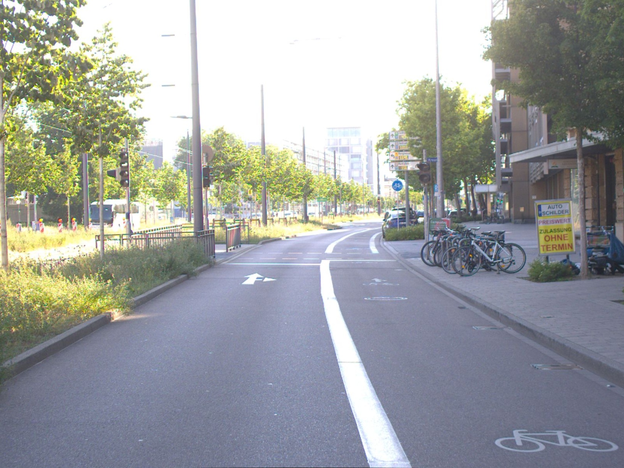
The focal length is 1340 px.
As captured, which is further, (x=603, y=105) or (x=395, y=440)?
(x=603, y=105)

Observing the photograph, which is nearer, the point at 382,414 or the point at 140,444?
the point at 140,444

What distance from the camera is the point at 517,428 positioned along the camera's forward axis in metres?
9.69

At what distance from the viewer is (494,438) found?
9289 mm

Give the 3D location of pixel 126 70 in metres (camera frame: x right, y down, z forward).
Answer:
(-4.09, -3.59, 29.44)

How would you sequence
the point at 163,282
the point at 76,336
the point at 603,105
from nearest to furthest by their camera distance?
1. the point at 76,336
2. the point at 163,282
3. the point at 603,105

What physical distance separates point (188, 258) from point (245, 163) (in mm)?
32685

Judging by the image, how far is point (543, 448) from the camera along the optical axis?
8.88 metres

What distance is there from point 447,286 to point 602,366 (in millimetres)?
14437

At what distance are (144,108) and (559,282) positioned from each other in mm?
10111

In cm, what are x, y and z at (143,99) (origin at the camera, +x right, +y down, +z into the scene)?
(-372, -294, 2942)

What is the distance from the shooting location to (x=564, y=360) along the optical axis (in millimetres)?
14493

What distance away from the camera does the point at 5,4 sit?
1960 cm

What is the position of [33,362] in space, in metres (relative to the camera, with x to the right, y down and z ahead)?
(-2.64, 1.21, 12.66)

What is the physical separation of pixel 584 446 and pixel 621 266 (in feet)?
61.6

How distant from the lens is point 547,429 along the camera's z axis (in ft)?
32.1

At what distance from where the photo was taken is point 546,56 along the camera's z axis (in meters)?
26.3

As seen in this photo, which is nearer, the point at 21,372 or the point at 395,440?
the point at 395,440

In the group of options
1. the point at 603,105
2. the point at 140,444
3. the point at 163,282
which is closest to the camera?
the point at 140,444

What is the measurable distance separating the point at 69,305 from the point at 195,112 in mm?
24975

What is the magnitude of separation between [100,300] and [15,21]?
421 cm

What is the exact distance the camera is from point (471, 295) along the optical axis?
80.3ft

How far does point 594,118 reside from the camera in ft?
87.9
